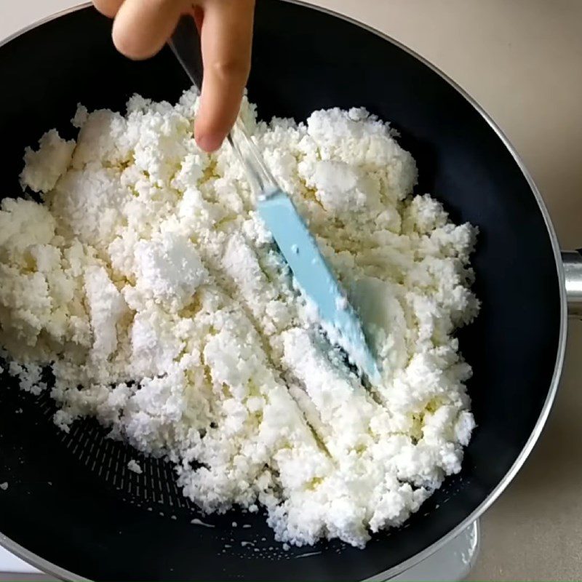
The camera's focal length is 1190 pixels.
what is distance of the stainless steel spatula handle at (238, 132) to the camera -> 51.3 cm.
